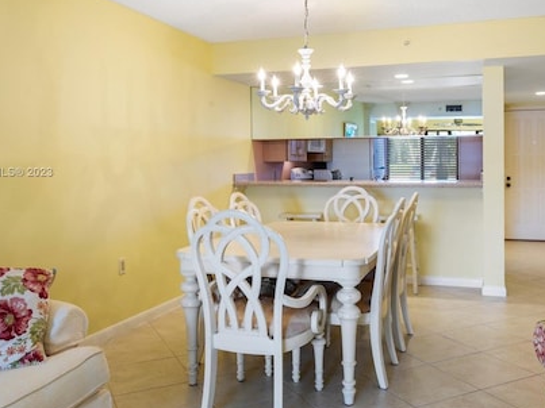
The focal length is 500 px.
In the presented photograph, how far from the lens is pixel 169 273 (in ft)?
14.1

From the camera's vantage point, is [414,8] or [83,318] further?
[414,8]

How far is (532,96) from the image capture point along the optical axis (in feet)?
20.3

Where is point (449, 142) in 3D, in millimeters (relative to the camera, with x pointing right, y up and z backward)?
(1758, 609, -4846)

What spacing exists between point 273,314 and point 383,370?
0.75 m

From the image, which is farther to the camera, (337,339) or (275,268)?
(337,339)

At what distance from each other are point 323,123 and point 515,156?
3607 mm

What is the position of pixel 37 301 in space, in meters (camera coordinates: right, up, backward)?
(-0.90, -0.37, -2.05)

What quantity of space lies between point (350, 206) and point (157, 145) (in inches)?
83.5

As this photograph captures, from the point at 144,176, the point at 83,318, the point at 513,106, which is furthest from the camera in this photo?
the point at 513,106

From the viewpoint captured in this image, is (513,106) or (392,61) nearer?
(392,61)

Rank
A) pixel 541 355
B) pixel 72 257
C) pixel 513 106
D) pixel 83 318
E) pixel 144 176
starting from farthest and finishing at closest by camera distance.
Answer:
pixel 513 106, pixel 144 176, pixel 72 257, pixel 83 318, pixel 541 355

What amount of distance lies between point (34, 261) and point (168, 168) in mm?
1408

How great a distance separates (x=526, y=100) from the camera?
21.7ft

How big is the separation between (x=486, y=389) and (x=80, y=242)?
2563 mm

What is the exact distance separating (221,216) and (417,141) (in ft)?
10.7

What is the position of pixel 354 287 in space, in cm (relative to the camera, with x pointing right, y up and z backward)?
(44, -44, -268)

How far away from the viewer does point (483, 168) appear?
14.0 ft

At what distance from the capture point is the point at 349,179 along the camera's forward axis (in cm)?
542

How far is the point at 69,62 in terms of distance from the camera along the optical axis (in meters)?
3.23

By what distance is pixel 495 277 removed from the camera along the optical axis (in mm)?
4323

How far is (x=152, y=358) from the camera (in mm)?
3260

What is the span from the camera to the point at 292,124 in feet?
18.1
